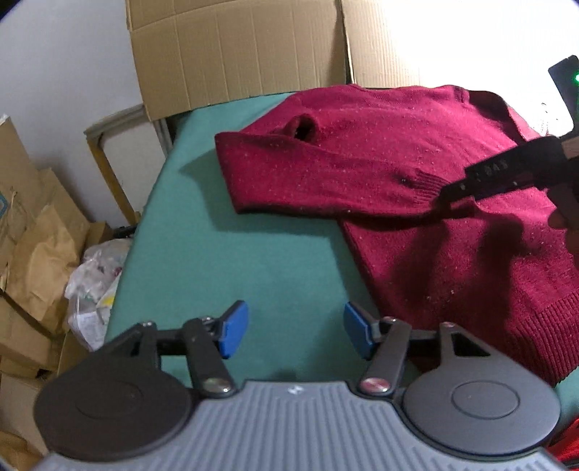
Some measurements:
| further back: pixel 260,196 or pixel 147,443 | Pixel 260,196. |
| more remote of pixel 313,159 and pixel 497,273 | Pixel 313,159. |
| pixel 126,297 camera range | 0.219 meters. |
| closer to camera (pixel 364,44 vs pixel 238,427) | Pixel 238,427. |
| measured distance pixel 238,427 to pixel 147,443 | 0.020 meters. |
